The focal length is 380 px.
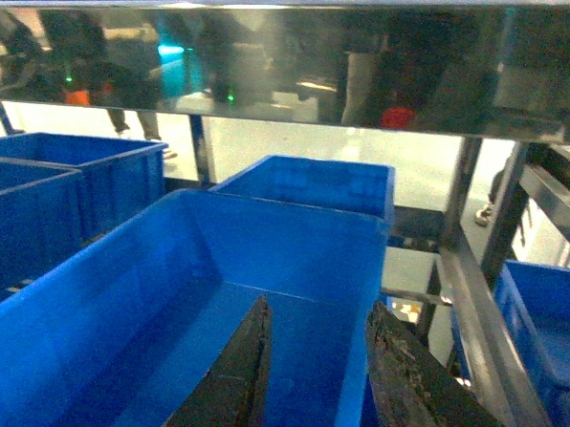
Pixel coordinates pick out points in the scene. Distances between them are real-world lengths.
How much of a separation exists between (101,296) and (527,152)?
811 mm

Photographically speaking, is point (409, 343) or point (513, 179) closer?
point (409, 343)

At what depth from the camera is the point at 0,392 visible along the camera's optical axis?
331 mm

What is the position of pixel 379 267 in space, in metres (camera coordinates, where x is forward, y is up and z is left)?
(0.443, -0.064, -0.109)

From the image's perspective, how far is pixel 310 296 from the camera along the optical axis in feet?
1.991

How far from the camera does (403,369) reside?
7.6cm

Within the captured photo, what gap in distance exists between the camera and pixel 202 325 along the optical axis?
0.550 metres

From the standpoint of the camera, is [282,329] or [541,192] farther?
[541,192]

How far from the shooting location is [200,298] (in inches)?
23.78

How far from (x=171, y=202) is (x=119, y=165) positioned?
42.2 cm

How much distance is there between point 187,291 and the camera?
0.618 meters

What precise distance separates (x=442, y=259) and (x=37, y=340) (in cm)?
77.3

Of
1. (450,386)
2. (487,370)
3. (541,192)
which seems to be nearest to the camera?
(450,386)

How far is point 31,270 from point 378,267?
61.5 centimetres

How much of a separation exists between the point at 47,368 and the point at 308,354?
29.9 centimetres

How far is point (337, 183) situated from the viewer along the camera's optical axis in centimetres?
97.6

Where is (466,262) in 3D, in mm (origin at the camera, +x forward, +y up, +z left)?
(772, -99, -365)

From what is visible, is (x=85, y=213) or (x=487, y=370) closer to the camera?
(x=487, y=370)

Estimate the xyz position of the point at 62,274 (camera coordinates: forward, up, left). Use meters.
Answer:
(0.385, -0.062, 0.225)

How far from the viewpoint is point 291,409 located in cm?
42.8

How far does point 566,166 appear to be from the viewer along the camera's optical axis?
70.9cm

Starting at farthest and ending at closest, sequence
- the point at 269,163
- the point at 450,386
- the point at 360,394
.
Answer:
1. the point at 269,163
2. the point at 360,394
3. the point at 450,386

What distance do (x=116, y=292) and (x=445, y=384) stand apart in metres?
0.469
